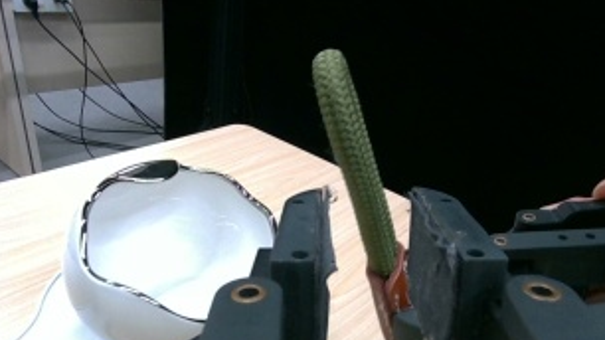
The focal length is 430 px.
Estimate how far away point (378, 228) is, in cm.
12.6
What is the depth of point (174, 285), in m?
0.320
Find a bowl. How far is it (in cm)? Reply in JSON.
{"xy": [172, 228], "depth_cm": 32.7}
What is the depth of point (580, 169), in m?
0.889
